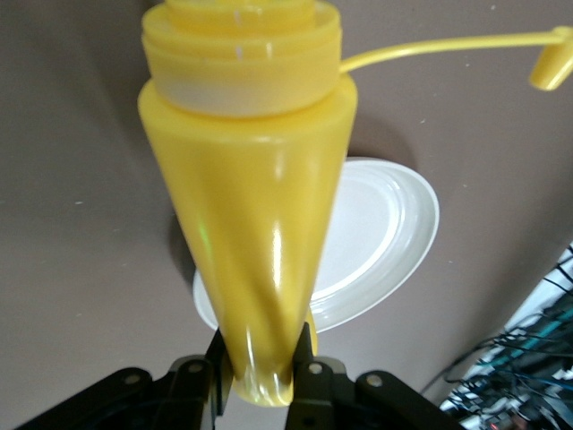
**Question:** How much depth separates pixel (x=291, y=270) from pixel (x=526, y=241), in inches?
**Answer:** Looks like 12.9 inches.

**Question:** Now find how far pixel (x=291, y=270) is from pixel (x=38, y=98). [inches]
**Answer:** I'd say 5.9 inches.

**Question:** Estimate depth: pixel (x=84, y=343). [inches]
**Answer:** That's 11.0 inches.

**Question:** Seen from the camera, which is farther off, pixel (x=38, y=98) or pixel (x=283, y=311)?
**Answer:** My answer is pixel (x=38, y=98).

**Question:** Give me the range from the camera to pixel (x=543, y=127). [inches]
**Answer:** Its depth is about 11.4 inches.

